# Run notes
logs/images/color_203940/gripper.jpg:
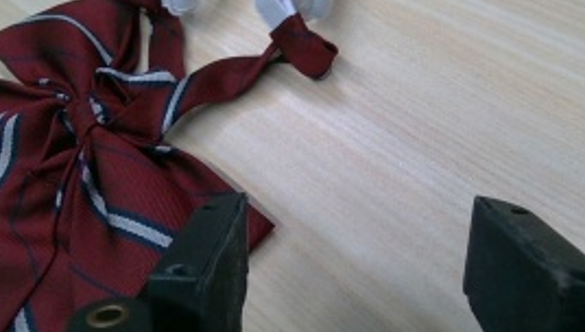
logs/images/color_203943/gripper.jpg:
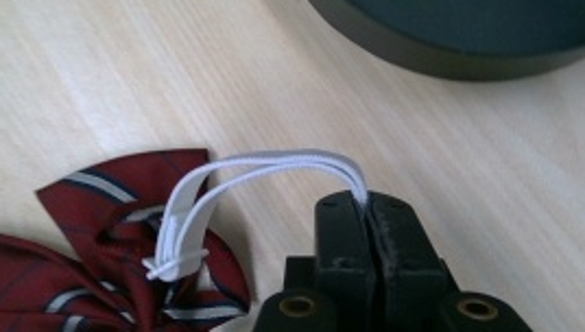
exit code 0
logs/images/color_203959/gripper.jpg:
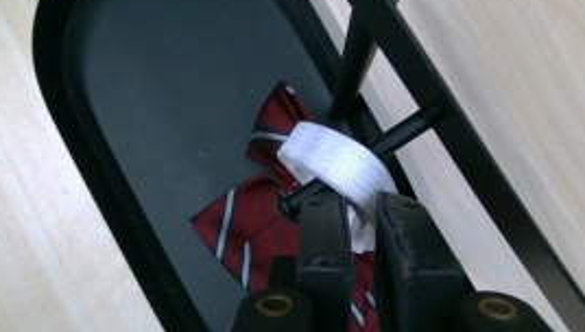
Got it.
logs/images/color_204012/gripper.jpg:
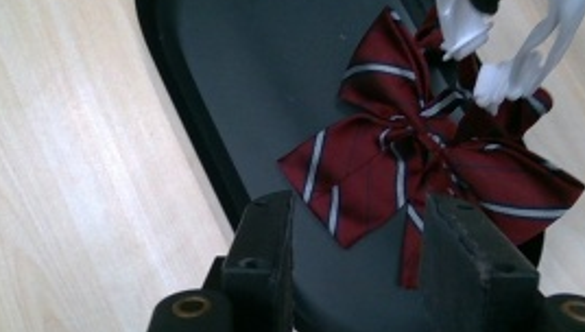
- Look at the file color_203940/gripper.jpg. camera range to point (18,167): 6.3 inches.
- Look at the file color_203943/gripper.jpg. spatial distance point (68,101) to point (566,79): 6.9 inches.
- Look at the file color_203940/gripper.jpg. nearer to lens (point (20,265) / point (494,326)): Point (494,326).
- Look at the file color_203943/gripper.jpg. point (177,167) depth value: 6.5 inches.
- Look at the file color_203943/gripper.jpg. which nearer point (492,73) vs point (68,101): Point (492,73).
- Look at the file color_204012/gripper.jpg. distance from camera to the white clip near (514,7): 11.2 inches.
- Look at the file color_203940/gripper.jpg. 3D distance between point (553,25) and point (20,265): 7.3 inches.
